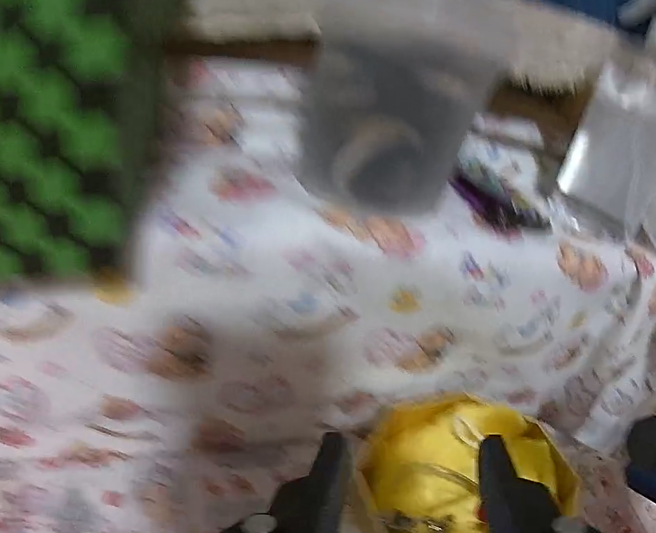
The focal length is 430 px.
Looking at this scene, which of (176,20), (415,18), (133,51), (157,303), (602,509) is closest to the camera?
(133,51)

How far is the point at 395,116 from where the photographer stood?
6.72 inches

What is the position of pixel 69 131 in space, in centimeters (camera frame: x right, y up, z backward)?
(-7.5, 4.1, -10.2)

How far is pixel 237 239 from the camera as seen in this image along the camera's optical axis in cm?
16.5

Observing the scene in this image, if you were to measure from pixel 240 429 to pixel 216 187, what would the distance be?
13.0 centimetres

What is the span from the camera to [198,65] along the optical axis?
221mm

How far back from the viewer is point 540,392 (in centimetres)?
28.4

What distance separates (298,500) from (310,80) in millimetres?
172

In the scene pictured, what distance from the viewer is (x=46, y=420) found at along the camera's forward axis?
0.179 metres

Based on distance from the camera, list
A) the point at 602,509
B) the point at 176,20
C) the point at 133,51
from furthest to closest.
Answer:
the point at 602,509
the point at 176,20
the point at 133,51

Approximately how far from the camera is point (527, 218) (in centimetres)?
22.0

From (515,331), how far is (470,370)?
42 mm

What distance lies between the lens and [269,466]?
0.224 m

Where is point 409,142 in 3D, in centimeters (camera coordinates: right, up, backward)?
(3.3, 5.4, -17.8)

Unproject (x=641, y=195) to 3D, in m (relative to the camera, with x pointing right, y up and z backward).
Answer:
(0.220, 0.061, -0.245)

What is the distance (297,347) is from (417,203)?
0.290 feet

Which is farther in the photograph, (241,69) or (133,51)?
(241,69)

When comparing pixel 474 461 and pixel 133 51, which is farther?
pixel 474 461

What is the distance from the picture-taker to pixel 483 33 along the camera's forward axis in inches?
6.00

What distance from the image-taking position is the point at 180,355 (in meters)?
0.183

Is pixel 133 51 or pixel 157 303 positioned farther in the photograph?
pixel 157 303

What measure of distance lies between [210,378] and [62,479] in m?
0.120

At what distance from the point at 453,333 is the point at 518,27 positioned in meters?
0.184
